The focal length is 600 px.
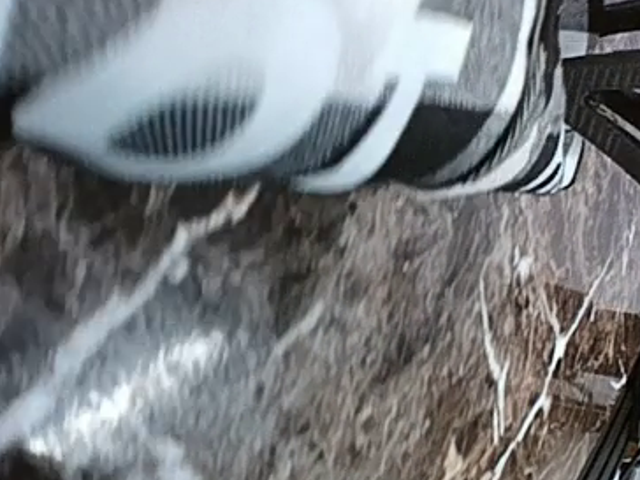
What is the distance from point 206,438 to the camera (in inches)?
4.39

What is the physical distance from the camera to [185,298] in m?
0.107

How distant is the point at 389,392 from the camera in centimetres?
15.8

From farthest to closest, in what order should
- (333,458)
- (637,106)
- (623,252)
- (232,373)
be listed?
(623,252) → (637,106) → (333,458) → (232,373)

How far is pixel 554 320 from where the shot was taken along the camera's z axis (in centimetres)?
25.8

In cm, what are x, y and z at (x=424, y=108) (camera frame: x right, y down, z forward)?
(1.5, -1.9, 8.6)

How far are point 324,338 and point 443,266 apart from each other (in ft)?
0.183

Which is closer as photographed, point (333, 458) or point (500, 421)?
point (333, 458)

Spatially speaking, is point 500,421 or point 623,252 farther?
point 623,252

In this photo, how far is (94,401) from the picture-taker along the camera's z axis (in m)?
0.093

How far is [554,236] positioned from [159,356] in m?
0.201

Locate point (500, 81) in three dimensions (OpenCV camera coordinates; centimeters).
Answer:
(3.1, -2.7, 9.9)

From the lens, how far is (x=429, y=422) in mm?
177

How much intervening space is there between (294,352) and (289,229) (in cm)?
2.7

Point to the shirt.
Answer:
[215,14]

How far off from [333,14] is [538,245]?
0.193 meters

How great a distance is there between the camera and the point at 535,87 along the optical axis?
112 mm

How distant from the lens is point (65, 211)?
3.49 inches
